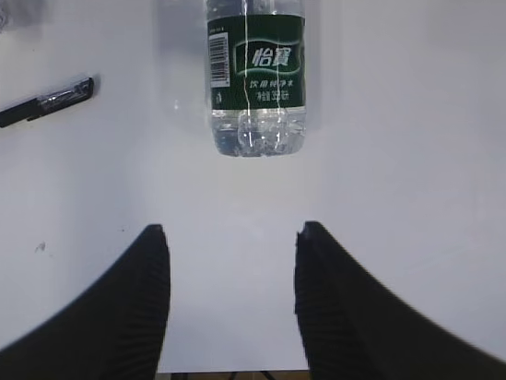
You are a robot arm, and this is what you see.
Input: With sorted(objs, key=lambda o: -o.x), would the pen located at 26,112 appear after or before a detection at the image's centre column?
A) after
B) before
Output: A) after
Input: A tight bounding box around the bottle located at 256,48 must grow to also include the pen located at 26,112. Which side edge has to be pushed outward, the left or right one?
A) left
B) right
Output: A) left
